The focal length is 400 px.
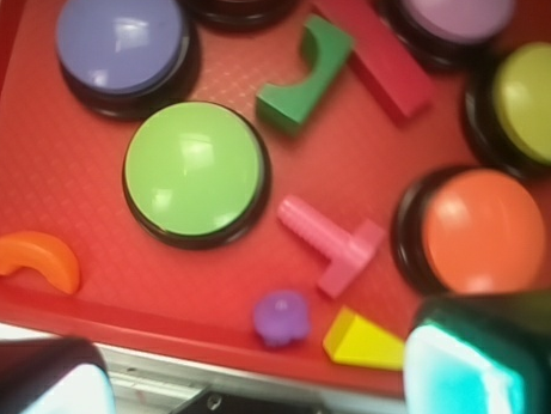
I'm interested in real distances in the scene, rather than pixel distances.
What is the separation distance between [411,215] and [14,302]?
0.232m

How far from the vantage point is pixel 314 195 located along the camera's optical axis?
9.41 inches

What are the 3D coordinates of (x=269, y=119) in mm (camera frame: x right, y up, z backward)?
(-3, 51, -230)

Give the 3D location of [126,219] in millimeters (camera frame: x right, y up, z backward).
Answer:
(-89, -7, -232)

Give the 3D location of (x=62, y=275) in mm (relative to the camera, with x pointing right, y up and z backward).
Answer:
(-121, -39, -216)

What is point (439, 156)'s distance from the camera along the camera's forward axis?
24.6 centimetres

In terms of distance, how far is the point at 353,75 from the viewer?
245 mm

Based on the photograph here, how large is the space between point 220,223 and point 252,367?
0.085 metres

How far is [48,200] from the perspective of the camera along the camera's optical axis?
22.9 cm

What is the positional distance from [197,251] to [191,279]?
1.7cm

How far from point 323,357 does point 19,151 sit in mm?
219

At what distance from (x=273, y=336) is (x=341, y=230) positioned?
0.068 m

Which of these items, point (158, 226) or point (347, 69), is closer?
point (158, 226)

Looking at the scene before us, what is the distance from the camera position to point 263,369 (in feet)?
0.716

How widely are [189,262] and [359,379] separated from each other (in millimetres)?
118

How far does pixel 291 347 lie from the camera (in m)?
0.224

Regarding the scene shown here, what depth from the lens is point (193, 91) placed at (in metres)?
0.240

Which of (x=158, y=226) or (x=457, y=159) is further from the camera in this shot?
(x=457, y=159)

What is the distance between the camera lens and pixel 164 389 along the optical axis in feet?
0.714

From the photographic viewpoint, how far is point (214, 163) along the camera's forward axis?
20.4 cm
